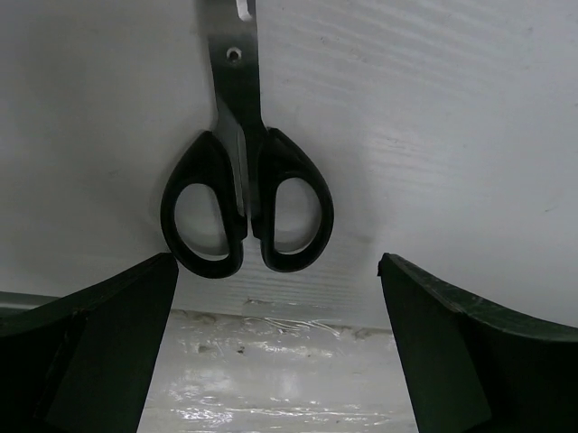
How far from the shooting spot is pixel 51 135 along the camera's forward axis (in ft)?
0.376

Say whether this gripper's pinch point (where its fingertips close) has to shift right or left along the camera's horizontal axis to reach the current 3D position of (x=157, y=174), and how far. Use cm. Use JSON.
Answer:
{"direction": "left", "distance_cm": 4.2}

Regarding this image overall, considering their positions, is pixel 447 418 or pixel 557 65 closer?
pixel 447 418

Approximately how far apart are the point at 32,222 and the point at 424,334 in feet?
0.475

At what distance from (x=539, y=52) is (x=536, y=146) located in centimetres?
3.7

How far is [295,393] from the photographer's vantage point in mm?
233

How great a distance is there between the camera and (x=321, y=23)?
10.2 cm

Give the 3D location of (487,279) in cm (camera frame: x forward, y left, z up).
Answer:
(18.2, -10.1, -3.0)

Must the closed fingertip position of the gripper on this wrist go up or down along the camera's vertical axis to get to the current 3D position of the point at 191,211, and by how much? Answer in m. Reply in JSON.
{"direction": "up", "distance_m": 0.020}

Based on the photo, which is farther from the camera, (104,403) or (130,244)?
(130,244)

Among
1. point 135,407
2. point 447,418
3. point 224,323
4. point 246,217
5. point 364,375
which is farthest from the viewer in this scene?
point 364,375

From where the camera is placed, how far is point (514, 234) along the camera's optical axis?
0.534 feet

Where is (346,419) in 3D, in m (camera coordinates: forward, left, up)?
(0.265, -0.041, -0.149)

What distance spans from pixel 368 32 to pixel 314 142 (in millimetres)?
38

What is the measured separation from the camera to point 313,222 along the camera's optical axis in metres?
0.147

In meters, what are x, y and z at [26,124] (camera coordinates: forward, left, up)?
(0.112, 0.085, 0.031)

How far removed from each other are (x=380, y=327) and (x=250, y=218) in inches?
4.25

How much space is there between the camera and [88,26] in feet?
0.318

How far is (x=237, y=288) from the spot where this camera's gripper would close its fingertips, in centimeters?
3.1

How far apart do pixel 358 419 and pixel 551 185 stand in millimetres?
214

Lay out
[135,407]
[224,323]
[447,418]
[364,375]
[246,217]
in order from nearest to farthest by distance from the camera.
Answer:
[447,418] < [135,407] < [246,217] < [224,323] < [364,375]

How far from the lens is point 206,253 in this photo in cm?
15.1

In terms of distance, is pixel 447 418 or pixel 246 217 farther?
pixel 246 217

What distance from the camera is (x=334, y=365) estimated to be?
21.7cm

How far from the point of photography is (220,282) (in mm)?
164

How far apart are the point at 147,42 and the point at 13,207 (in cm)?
8.2

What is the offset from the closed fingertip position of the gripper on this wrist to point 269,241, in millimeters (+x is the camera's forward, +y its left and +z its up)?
(-6, 3, 8)
